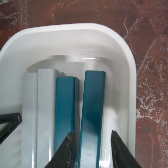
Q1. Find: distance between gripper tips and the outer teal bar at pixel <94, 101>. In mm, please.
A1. 38 millimetres

